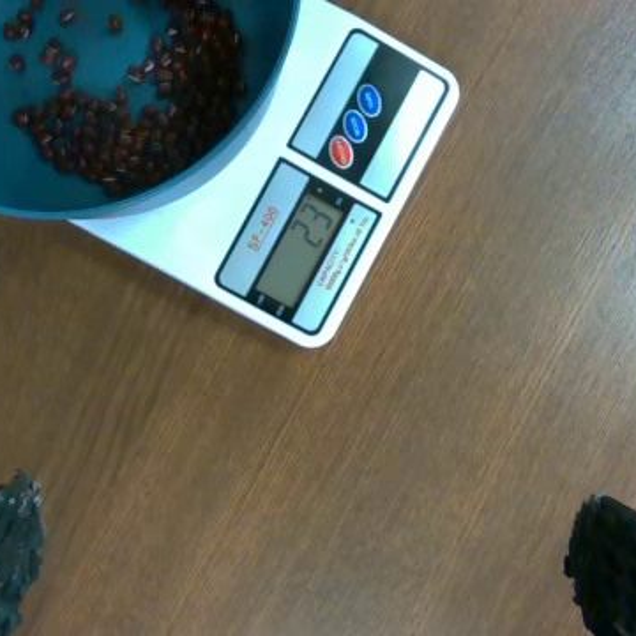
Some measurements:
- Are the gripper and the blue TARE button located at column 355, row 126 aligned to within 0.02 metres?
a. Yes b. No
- b.
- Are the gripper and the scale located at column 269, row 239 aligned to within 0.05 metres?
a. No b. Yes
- b.
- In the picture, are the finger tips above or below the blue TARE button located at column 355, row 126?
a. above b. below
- b.
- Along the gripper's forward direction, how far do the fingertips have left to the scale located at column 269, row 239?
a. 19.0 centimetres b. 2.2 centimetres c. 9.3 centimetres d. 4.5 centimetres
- a.
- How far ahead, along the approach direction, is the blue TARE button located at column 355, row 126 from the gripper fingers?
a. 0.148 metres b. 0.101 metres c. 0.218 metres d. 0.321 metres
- c.
